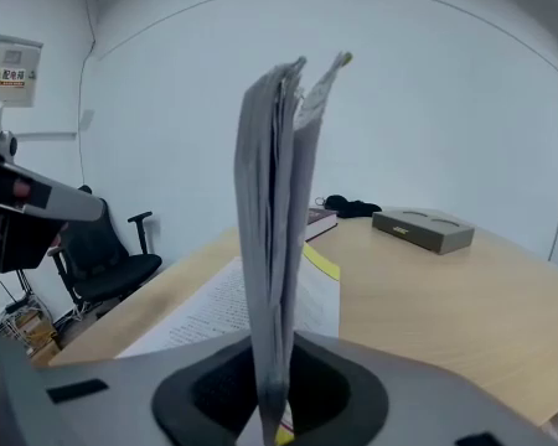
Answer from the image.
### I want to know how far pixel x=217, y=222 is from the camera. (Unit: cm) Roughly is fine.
109

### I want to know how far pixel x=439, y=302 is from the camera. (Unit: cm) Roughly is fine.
20

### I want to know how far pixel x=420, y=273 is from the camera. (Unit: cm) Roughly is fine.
28

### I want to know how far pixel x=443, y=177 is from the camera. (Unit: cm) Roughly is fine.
83

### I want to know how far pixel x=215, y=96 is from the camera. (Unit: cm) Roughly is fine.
91

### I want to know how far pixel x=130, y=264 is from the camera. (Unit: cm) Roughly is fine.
101

